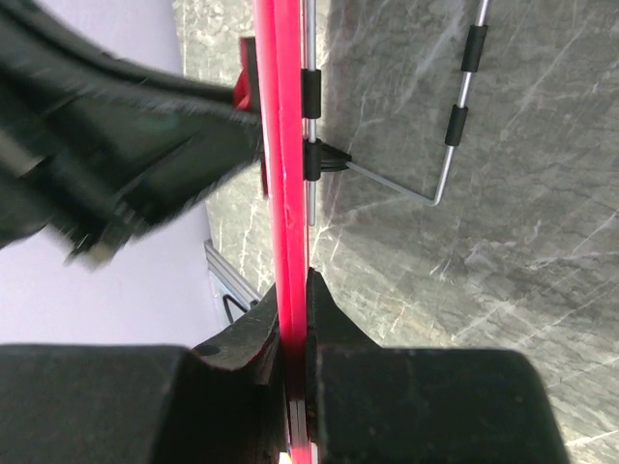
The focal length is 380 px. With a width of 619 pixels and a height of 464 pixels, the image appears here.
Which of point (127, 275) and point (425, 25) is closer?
point (425, 25)

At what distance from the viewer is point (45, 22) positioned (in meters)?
0.141

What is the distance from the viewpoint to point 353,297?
17.24 inches

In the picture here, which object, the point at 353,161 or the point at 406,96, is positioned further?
the point at 353,161

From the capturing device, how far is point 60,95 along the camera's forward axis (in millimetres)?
132

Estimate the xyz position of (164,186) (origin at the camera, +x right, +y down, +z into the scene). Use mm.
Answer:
(-67, -19, 166)

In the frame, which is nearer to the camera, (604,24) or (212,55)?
(604,24)

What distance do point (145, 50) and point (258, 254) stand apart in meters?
0.356

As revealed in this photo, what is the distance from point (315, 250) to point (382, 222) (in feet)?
0.435

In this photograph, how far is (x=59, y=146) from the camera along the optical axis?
139 mm

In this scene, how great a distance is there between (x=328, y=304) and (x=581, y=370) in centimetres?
24.0

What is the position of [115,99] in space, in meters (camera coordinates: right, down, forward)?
(-0.073, -0.048, 0.137)

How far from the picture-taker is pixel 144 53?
1.882ft

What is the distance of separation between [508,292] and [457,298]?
0.046 m

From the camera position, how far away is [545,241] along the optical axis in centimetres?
24.2

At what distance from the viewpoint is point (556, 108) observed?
0.211 m

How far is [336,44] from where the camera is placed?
0.324m
